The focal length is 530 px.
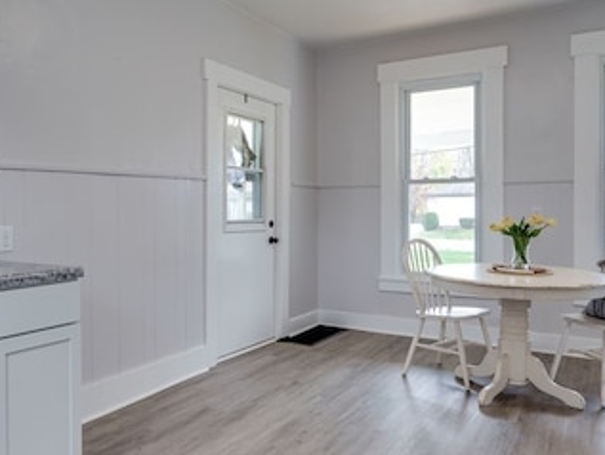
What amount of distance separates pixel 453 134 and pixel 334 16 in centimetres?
145

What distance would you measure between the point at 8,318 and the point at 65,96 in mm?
1337

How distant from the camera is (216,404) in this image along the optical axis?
10.2 ft

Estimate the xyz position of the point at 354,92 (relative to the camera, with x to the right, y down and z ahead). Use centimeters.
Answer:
(46, -129, 507)

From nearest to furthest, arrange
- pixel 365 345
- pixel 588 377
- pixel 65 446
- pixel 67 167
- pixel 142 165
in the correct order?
1. pixel 65 446
2. pixel 67 167
3. pixel 142 165
4. pixel 588 377
5. pixel 365 345

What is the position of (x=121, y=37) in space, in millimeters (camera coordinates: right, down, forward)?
(-1073, -1116, 2970)

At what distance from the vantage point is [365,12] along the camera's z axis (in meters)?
4.21

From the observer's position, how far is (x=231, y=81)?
3.93 meters

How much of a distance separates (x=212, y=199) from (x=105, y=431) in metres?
1.70

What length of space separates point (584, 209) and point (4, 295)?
158 inches

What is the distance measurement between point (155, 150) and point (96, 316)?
3.53 feet

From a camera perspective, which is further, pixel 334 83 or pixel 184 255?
pixel 334 83

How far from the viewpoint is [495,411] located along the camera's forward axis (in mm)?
3166

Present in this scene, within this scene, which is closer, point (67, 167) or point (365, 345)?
point (67, 167)

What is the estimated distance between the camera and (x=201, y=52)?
3.64 m

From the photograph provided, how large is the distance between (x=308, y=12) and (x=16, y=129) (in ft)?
8.48

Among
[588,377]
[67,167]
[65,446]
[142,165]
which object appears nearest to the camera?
[65,446]

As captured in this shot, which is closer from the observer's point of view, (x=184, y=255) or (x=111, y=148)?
(x=111, y=148)

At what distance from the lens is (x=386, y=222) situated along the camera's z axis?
4954 millimetres

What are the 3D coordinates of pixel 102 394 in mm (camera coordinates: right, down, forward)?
(-1117, 914, 2864)

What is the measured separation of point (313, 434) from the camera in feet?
9.10

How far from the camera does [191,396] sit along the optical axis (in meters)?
3.23

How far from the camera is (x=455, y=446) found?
2.70m
